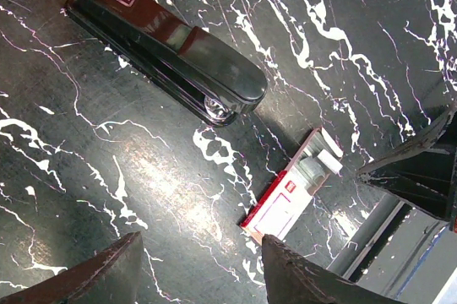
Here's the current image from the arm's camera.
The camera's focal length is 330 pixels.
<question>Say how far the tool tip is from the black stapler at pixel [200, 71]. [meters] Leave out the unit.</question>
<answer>0.121</answer>
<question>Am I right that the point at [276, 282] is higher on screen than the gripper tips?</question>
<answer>no</answer>
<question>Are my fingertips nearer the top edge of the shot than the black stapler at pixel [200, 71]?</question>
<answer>no</answer>
